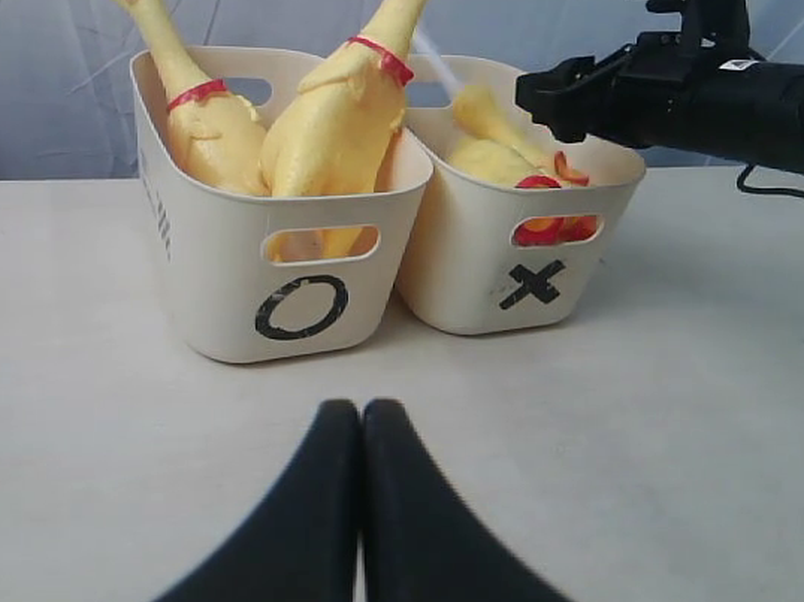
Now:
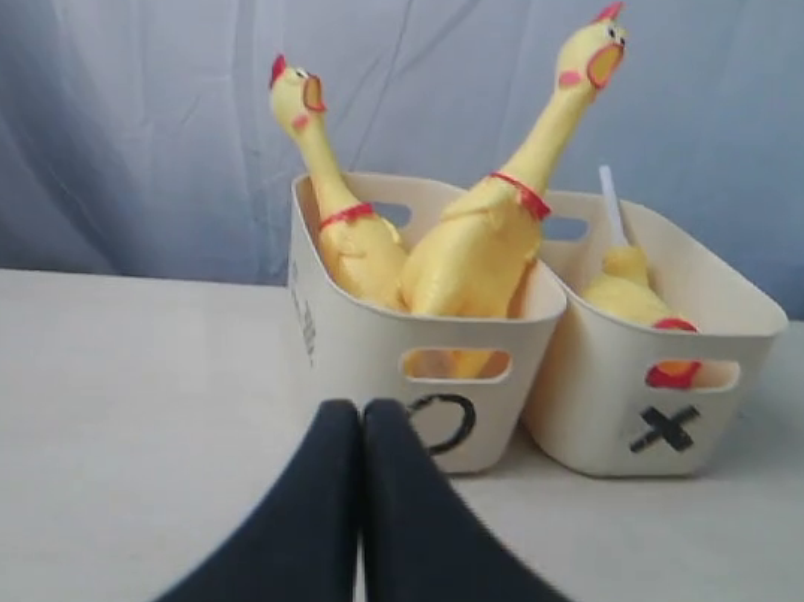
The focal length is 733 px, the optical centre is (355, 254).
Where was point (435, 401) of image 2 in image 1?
[304, 283]
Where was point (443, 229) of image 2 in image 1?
[299, 102]
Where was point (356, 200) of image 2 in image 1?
[206, 77]
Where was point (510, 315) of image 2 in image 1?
[377, 189]
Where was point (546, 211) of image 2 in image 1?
[409, 75]
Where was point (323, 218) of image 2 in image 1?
[170, 99]
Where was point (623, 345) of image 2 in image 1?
[491, 208]
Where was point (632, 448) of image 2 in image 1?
[502, 306]
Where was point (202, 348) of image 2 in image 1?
[53, 254]
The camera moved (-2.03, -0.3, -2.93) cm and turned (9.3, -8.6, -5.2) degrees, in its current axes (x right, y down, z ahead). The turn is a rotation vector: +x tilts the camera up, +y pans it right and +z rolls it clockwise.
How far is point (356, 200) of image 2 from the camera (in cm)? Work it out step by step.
In image 1: (206, 77)
Lens distortion: small
Without the rotation = (206, 77) rotated by (-9.3, 8.6, 5.2) degrees = (331, 194)
Disparity in x = 331 - 356 = -25 px
Pixels from centre = 331 - 355 = -24 px
Depth = (focal length · move right - pixels from centre · move ahead) / disparity = (733 · (-2.03) - (-24) · (-2.93)) / (-25) = (-1487.99 - 70.32) / (-25) = -1558.31 / (-25) = 62.3 cm
